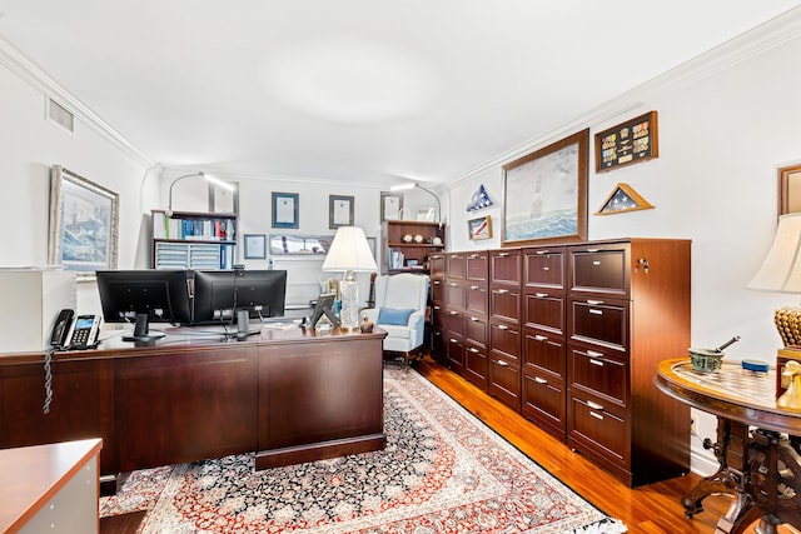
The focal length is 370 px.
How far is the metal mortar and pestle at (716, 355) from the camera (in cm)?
179.9
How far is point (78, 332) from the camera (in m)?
2.06
